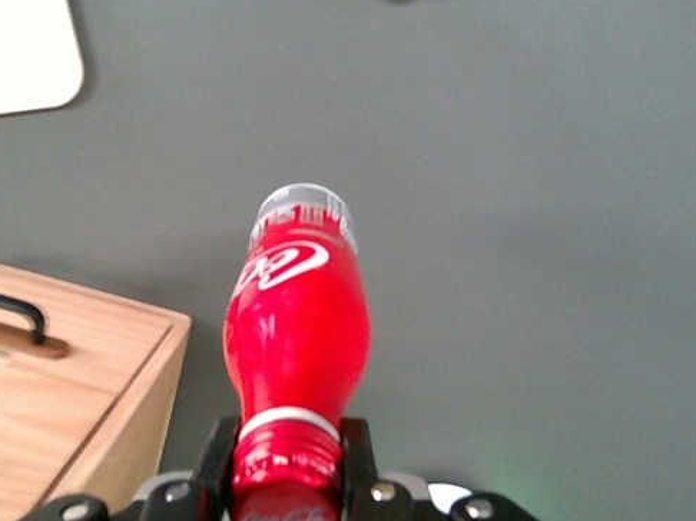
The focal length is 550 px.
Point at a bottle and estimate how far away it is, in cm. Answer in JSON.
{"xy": [295, 331], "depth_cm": 15.5}
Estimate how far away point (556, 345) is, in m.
0.582
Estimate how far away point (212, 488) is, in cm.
11.8
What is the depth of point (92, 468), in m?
0.355
